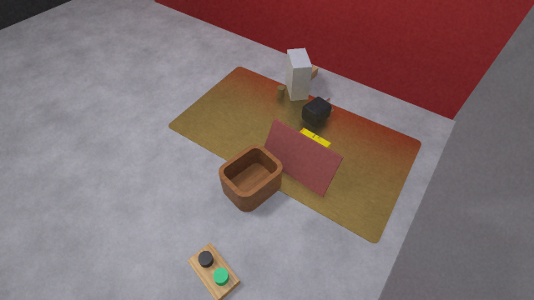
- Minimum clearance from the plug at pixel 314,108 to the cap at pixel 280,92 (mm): 67 millimeters
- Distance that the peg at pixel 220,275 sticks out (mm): 14 millimeters
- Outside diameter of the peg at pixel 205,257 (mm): 19 millimeters
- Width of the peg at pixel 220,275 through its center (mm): 19 millimeters
